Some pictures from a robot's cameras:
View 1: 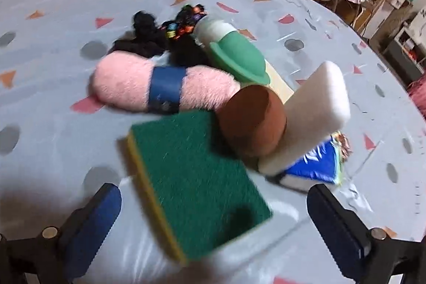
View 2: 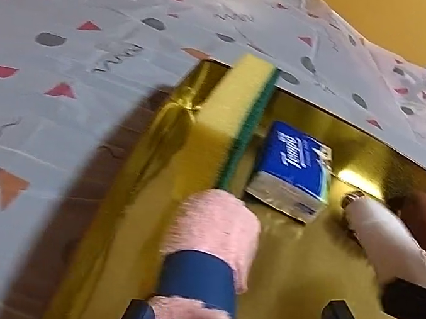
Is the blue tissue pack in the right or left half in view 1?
Right

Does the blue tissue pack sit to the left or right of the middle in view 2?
Right

